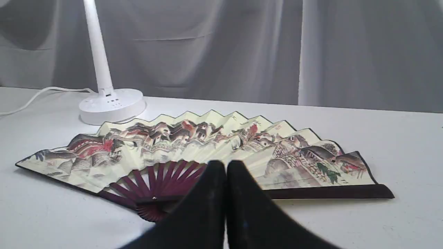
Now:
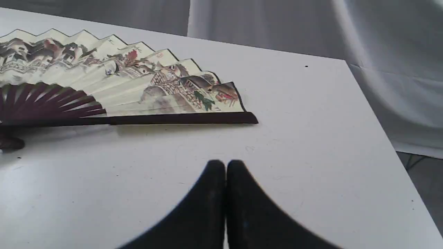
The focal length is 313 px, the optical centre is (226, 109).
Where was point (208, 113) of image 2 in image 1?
[335, 186]
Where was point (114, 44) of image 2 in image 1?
[236, 120]
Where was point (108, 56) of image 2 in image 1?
[232, 131]
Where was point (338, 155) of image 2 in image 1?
out of view
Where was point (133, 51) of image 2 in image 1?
[254, 125]
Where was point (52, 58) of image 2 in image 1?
[188, 137]
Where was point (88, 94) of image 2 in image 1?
hidden
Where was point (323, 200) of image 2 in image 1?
out of view
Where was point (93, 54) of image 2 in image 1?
[221, 131]
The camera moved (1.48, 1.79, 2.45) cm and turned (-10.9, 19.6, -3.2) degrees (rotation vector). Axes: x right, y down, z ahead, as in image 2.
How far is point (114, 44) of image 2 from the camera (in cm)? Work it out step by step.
In image 1: (236, 120)
Lens distortion: small
Without the rotation = (236, 120) rotated by (10.9, -19.6, 3.2) degrees = (126, 56)
Disparity in x = 126 - 114 = 12 px
Pixels from centre = 126 - 226 = -100 px
Depth = (focal length * move right - pixels from centre * move ahead) / disparity = (313 * 1.48 - (-100) * 2.45) / 12 = (463.24 - (-245)) / 12 = 708.24 / 12 = 59.0 cm
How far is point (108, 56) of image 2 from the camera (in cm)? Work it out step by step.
In image 1: (232, 131)
Lens distortion: small
Without the rotation = (232, 131) rotated by (10.9, -19.6, 3.2) degrees = (121, 67)
Disparity in x = 121 - 108 = 13 px
Pixels from centre = 121 - 226 = -105 px
Depth = (focal length * move right - pixels from centre * move ahead) / disparity = (313 * 1.48 - (-105) * 2.45) / 13 = (463.24 - (-257.25)) / 13 = 720.49 / 13 = 55.4 cm
